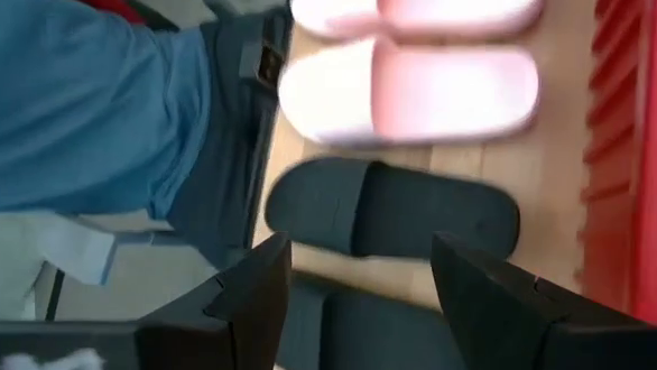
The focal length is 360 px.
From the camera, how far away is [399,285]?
13.61 inches

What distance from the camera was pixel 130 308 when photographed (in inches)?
55.53

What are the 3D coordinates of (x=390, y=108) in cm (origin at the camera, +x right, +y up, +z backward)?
(5.7, 7.1, -33.8)

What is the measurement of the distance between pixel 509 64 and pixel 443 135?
7.9cm

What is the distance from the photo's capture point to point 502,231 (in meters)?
0.294

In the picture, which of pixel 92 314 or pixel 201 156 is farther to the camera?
pixel 92 314

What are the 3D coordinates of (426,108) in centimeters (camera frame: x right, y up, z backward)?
(8.9, 7.0, -33.2)

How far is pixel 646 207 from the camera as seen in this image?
0.124 metres

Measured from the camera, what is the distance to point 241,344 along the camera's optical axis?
0.206 feet

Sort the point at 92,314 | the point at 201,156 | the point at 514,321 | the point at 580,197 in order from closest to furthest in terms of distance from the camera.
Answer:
the point at 514,321, the point at 580,197, the point at 201,156, the point at 92,314

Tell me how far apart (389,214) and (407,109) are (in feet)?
0.323

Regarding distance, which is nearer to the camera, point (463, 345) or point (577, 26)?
point (463, 345)

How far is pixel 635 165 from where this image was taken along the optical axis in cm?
13.2

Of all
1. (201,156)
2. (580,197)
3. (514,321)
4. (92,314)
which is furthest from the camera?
(92,314)

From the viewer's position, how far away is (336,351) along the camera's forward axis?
329 mm

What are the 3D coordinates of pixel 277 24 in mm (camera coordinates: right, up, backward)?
(-61, 191, -431)

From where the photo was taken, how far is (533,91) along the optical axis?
0.293 m

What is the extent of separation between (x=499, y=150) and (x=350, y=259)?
17.2 cm

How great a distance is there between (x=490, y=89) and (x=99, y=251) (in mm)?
616

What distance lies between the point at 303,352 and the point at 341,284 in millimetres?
74

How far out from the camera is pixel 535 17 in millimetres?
312

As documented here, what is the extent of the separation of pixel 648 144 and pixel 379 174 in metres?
0.213

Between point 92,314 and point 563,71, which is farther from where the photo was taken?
point 92,314
